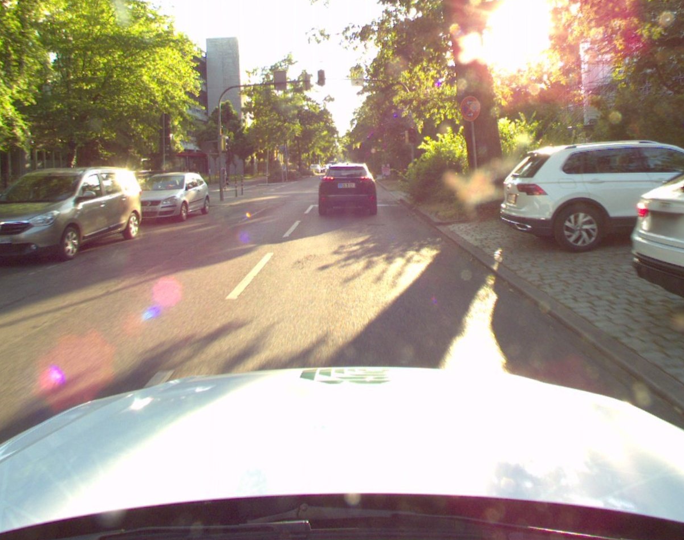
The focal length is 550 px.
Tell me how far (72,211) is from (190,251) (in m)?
2.24

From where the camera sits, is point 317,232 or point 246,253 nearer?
point 246,253

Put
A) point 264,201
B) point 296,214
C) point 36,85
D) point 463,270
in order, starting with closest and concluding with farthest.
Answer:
point 463,270
point 36,85
point 296,214
point 264,201

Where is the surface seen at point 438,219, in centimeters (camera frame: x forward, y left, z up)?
(1392, -242, 128)

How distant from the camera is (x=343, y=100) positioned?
54282mm

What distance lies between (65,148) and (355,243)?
19144 mm

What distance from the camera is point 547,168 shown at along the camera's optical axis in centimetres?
856

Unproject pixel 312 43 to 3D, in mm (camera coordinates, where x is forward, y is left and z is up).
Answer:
(13567, 772, 5773)

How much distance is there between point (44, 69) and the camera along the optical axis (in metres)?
12.3

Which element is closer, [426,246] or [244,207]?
[426,246]

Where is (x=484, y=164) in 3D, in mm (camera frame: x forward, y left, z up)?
(13933, -3646, 2643)

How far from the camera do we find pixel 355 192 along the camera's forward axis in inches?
618

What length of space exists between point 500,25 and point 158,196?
1066 centimetres

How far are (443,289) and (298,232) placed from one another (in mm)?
6386

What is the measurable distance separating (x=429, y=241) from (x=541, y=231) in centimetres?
279

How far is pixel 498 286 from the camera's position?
719cm

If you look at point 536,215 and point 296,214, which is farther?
point 296,214

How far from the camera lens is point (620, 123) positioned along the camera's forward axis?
1348cm

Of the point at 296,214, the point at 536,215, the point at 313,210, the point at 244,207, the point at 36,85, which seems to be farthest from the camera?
the point at 244,207

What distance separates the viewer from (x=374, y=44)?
1407 centimetres

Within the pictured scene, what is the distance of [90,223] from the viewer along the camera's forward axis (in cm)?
1064

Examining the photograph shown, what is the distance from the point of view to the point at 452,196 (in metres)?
15.9

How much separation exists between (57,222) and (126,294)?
12.2 feet
